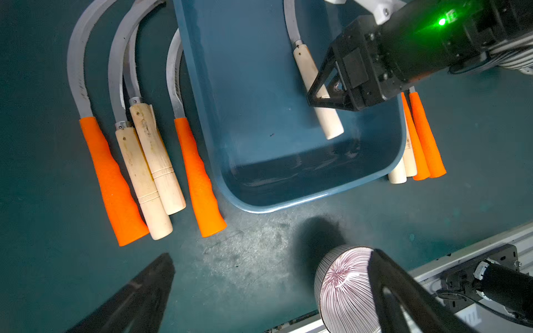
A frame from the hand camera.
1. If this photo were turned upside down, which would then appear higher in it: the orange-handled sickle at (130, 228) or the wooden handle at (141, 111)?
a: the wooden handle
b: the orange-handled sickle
b: the orange-handled sickle
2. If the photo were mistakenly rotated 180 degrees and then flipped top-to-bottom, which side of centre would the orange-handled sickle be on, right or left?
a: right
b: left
a: right
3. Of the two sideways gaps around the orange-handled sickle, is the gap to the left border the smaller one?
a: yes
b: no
a: yes
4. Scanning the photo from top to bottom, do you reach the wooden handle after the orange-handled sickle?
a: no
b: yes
a: no
